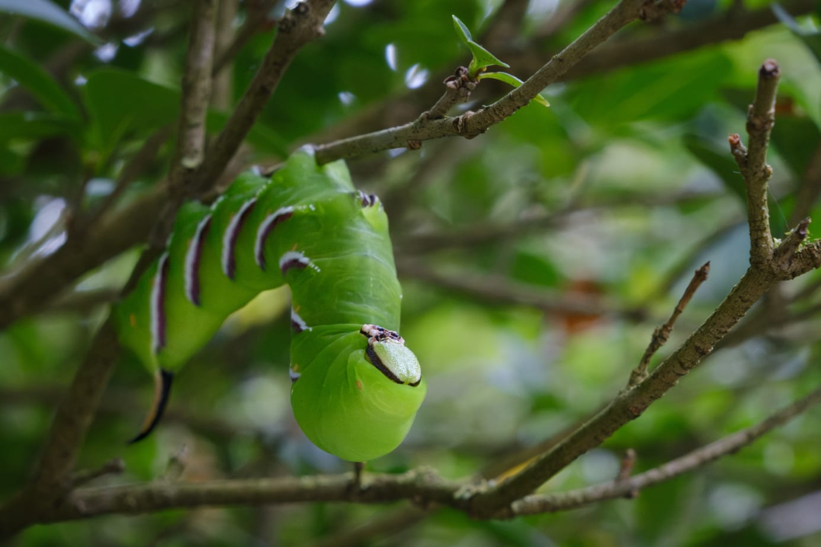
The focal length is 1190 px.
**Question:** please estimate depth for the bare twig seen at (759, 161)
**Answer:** 15.2 centimetres.

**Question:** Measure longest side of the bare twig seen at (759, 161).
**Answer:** 2.6 centimetres.

